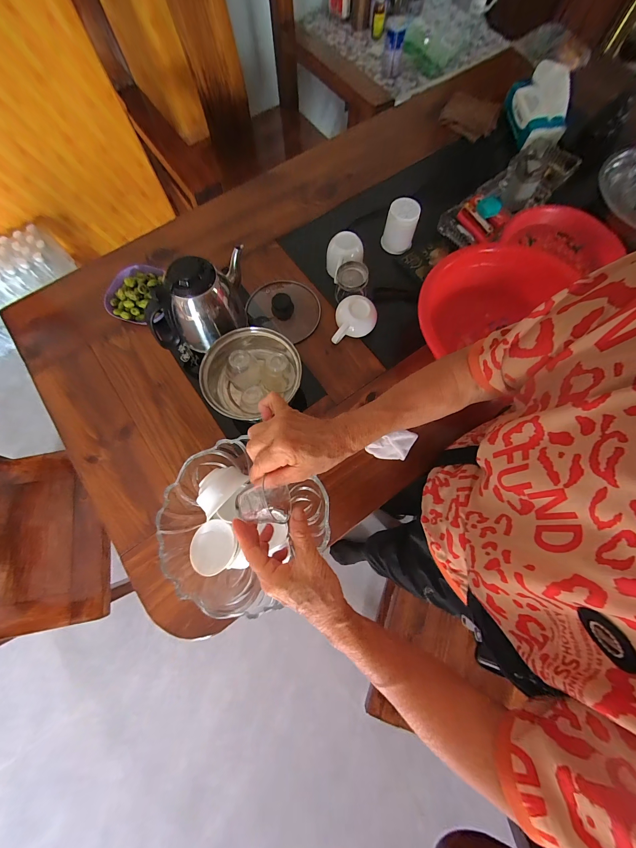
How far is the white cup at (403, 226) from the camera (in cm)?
63.6
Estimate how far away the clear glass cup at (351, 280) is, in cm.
59.0
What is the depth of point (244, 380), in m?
0.482
